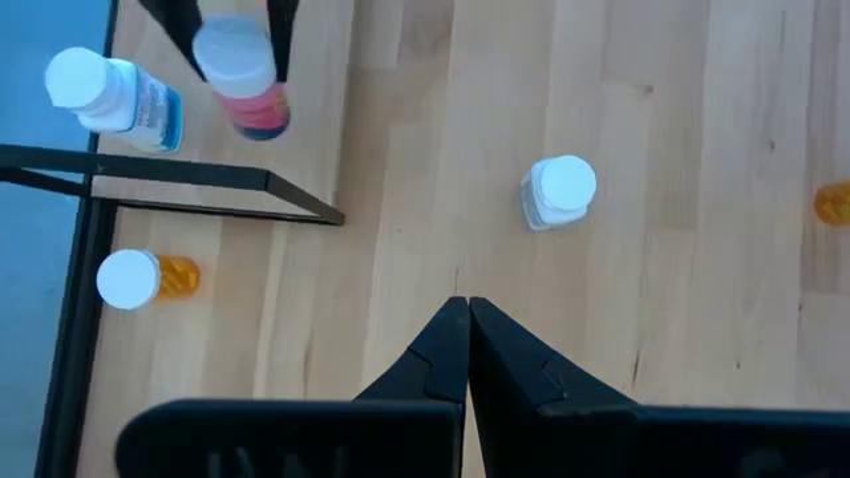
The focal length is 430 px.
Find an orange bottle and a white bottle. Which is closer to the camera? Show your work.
Orange bottle: pixel (830, 205), depth ≈ 36.7 cm
White bottle: pixel (122, 104), depth ≈ 27.7 cm
Compare the depths: 27.7 < 36.7
Closer to the camera: white bottle
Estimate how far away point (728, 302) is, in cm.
37.6
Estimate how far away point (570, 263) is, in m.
0.381
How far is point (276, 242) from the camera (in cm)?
38.5
